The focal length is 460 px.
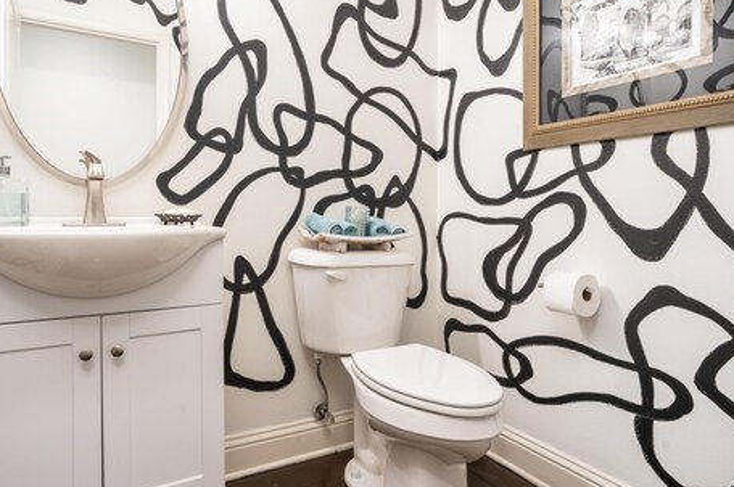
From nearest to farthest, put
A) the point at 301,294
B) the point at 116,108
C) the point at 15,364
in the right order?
the point at 15,364
the point at 116,108
the point at 301,294

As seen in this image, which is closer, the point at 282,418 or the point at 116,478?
the point at 116,478

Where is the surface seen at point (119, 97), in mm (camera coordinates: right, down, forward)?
(-781, -463, 1348)

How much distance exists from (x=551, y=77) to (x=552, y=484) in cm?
133

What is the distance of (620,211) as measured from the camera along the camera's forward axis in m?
1.41

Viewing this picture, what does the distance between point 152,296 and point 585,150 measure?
4.40 feet

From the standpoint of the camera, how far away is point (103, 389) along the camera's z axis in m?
1.09

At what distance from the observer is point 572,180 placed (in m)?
1.52

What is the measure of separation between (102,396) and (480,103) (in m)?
1.60

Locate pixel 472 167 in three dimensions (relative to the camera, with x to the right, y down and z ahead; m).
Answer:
(0.41, -0.31, 1.86)

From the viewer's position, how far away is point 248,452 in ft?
5.33

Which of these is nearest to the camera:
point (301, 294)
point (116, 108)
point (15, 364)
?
point (15, 364)

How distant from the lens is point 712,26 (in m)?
1.18

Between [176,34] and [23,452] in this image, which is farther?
[176,34]

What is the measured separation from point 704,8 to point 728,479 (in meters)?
1.15

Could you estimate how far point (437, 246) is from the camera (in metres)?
2.03

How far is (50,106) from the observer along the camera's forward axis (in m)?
1.25

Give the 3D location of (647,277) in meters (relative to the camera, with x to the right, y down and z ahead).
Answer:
(0.76, 0.09, 1.36)

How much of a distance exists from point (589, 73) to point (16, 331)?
171 centimetres

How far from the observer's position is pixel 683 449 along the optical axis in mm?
1311

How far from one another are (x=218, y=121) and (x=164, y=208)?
0.35 meters

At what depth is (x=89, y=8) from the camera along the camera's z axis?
128 centimetres

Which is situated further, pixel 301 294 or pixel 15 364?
pixel 301 294
